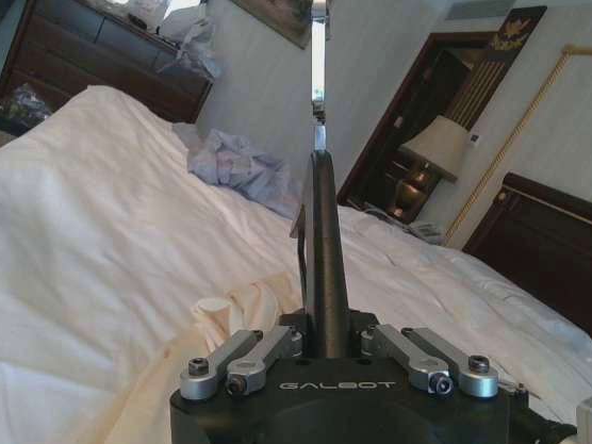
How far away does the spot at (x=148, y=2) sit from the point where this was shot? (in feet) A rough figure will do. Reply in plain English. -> About 9 ft from the camera.
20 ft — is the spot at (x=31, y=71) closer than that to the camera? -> yes
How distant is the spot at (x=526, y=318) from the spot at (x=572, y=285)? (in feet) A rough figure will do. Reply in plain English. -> About 3 ft, straight-line.
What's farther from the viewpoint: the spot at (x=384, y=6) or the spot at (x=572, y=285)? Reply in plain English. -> The farther one is the spot at (x=384, y=6).
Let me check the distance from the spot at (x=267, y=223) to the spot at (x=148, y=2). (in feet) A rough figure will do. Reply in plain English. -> 8 ft
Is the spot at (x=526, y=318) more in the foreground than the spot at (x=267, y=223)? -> no
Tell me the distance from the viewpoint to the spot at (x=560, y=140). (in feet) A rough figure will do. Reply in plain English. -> I'd say 7 ft.
